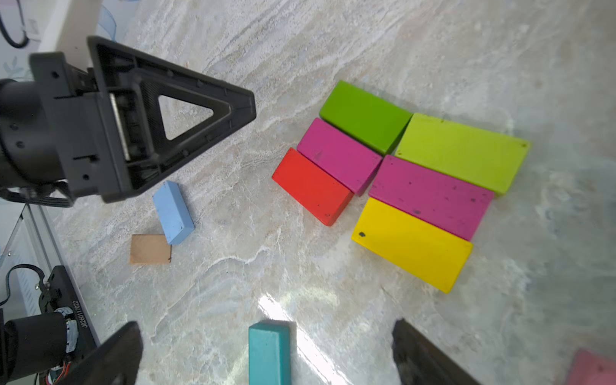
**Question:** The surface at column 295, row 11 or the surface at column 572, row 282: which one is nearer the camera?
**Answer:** the surface at column 572, row 282

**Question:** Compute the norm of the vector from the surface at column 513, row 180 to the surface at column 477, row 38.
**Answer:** 9.0 cm

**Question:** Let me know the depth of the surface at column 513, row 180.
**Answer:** 16.7 cm

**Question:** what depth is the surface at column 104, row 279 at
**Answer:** 29.6 cm

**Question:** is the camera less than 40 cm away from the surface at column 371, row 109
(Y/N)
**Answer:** Y

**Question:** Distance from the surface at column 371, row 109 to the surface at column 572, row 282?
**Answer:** 13.7 cm

